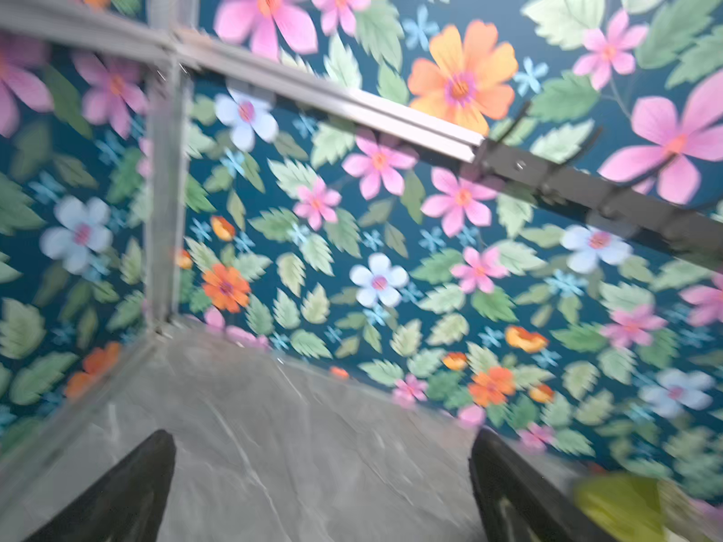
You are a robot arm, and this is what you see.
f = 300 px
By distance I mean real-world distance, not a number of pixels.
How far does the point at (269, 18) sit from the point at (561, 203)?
I'd say 427 millimetres.
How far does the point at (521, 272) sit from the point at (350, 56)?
I'd say 363 millimetres.
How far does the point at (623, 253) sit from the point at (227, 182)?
I'd say 566 millimetres.
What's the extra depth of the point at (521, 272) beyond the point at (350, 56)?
113 millimetres more distance.
